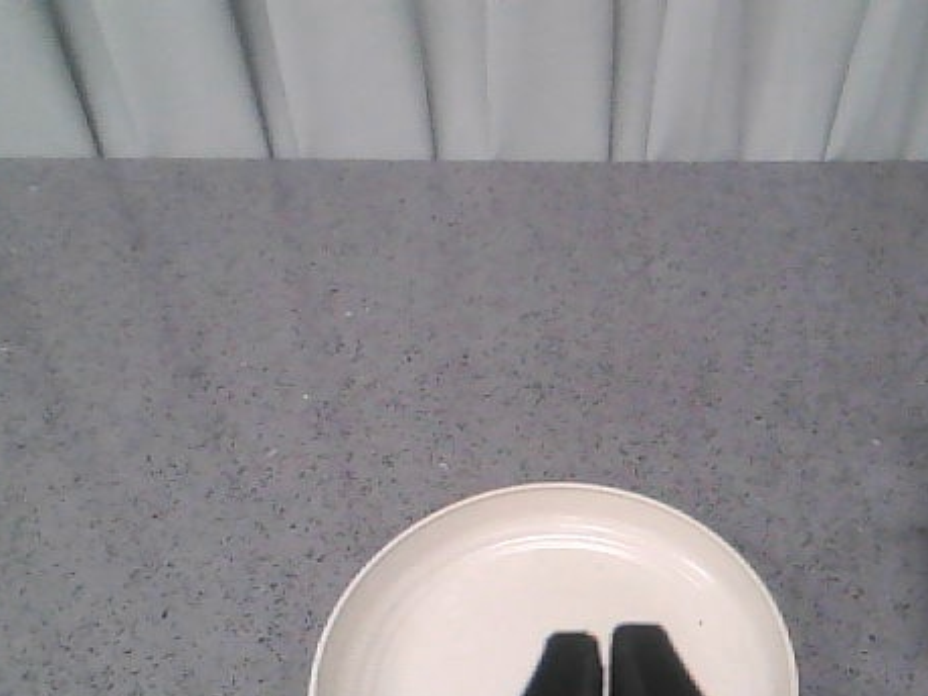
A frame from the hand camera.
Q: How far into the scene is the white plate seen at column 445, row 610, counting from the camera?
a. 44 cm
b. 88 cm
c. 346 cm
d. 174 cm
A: a
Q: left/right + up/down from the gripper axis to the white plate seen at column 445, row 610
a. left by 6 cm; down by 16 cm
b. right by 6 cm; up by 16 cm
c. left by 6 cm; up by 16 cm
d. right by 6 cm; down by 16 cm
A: a
